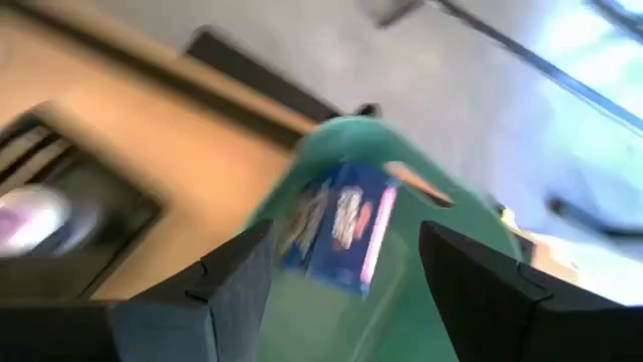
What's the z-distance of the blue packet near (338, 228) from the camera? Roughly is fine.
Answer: About 19 centimetres.
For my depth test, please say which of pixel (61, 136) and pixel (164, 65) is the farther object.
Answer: Pixel (164, 65).
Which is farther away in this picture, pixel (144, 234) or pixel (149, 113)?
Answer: Pixel (149, 113).
